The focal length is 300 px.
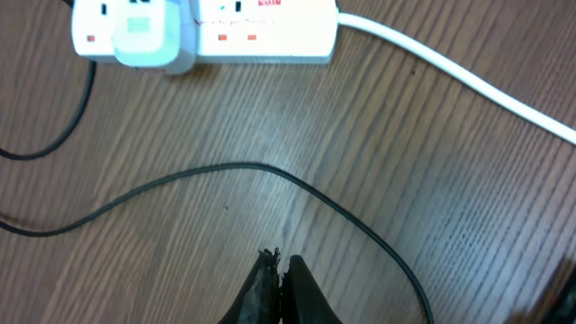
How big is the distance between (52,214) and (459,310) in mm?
363

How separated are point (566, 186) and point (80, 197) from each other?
1.311 feet

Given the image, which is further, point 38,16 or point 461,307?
point 38,16

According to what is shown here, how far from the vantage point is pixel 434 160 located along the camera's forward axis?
229mm

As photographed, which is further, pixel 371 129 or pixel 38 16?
pixel 38 16

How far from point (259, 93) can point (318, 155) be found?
71 millimetres

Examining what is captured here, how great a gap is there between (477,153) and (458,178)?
2.3 cm

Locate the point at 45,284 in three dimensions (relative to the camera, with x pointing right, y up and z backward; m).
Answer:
(-0.229, -0.116, -0.278)

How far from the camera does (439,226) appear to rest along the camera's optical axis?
0.754ft

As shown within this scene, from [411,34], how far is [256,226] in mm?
196

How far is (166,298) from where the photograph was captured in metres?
0.26

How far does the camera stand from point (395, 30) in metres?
0.23

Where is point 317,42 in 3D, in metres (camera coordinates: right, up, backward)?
(0.021, 0.086, -0.213)

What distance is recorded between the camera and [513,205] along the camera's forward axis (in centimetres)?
22.2

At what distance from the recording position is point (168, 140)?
10.16 inches

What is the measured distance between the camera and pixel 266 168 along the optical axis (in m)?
0.24

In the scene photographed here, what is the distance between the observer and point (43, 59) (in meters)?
0.27

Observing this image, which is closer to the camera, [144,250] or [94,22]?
[94,22]

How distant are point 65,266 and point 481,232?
0.36 meters

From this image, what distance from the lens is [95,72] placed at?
10.46 inches

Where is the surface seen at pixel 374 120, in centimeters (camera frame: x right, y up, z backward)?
(6.8, 3.3, -23.4)
